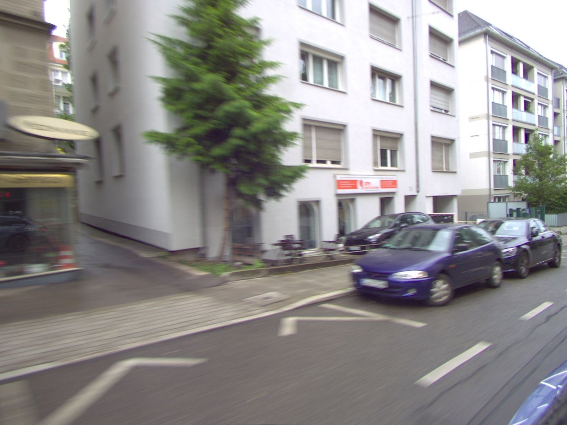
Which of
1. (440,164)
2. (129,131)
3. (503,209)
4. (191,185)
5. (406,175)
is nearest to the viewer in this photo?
(191,185)

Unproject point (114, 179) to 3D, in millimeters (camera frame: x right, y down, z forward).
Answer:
(-6886, -1287, 14097)

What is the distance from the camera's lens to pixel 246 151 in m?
9.36

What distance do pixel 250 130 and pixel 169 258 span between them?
440cm

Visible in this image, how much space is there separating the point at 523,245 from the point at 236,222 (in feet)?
27.6

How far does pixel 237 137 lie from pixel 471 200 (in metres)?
25.9

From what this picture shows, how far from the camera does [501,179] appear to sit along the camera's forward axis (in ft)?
95.6

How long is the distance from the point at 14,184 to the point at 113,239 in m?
6.78

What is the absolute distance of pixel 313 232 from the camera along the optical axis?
1485 cm

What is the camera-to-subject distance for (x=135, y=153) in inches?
475

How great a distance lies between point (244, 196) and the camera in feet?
31.5

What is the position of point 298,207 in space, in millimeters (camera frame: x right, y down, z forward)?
(579, -215, 13909)

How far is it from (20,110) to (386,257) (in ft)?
28.2

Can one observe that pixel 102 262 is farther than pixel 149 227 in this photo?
No

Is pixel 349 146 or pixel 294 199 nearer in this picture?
pixel 294 199

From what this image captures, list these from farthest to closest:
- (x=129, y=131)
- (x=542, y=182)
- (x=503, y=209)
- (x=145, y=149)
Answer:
1. (x=503, y=209)
2. (x=542, y=182)
3. (x=129, y=131)
4. (x=145, y=149)

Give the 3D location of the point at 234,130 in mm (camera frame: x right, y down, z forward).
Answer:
(-1159, -1868, 8260)

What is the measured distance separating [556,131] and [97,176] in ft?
137

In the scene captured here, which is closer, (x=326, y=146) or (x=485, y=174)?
(x=326, y=146)

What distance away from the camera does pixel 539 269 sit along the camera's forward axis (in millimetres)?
9872

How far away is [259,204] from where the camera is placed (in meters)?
10.1

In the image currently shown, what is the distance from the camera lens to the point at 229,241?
37.9ft

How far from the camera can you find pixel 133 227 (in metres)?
12.7
